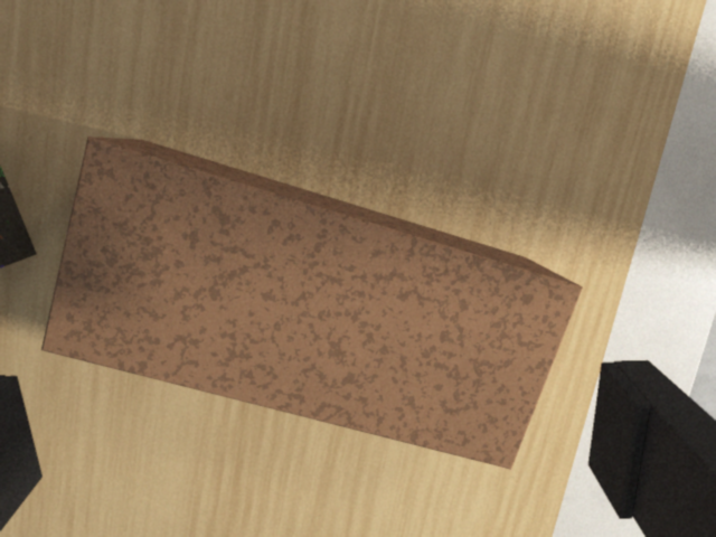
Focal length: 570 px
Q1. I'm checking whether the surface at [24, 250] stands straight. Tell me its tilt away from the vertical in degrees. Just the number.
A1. 0

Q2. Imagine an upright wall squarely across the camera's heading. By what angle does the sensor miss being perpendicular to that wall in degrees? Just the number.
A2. 13

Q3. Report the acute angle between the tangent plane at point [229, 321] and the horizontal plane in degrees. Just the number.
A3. 0

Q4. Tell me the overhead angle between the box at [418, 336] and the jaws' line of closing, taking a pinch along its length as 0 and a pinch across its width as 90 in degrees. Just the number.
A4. 19

